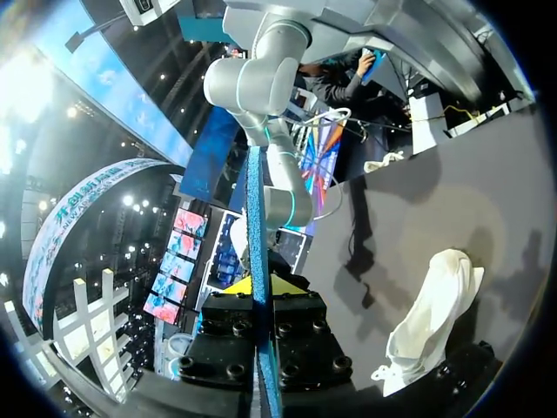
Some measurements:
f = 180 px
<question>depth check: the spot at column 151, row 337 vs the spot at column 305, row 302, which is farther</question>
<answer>spot at column 151, row 337</answer>
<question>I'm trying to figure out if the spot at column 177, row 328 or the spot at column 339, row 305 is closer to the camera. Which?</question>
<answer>spot at column 339, row 305</answer>
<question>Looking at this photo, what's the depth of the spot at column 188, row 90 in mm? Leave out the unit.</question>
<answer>4748</answer>
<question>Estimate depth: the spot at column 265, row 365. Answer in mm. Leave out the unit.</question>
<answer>75</answer>
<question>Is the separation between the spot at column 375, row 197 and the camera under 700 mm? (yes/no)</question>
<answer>Yes</answer>
